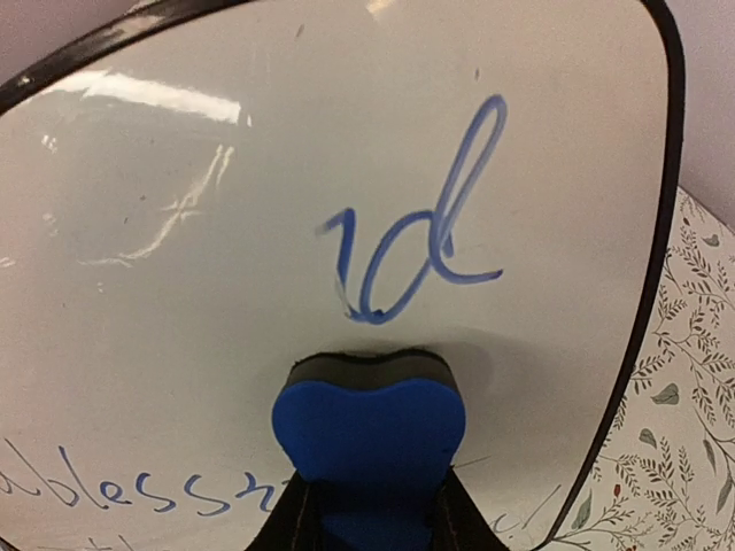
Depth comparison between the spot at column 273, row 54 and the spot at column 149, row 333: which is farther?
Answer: spot at column 149, row 333
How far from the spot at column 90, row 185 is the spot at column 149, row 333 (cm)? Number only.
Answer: 4
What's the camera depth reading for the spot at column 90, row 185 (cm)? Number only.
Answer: 6
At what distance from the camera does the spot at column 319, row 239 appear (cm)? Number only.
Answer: 7
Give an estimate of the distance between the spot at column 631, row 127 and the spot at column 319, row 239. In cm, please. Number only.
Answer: 7
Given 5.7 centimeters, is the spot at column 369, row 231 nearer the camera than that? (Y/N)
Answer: N
